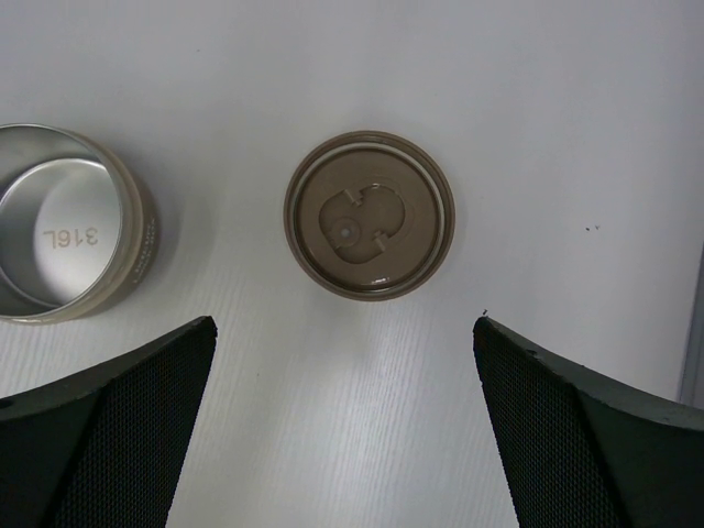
Q: how much farther is pixel x=15, y=266 compared to pixel x=132, y=490
In mm, please.
A: 183 mm
Q: At what distance from the camera does pixel x=125, y=441 appear? In mm, please.
A: 90 mm
Q: Checking: how far is pixel x=617, y=404 from pixel x=205, y=286? In mm, please.
A: 262 mm
Q: What depth would a depth sensor at the camera report for pixel x=205, y=286? In mm, please.
A: 293 mm
Q: what depth is pixel x=560, y=271 at
In mm, please.
A: 315 mm
Q: what is distance of pixel x=108, y=78 to the camera
In mm, please.
A: 298 mm
Q: Range to pixel x=617, y=404? In mm, please.
A: 78 mm
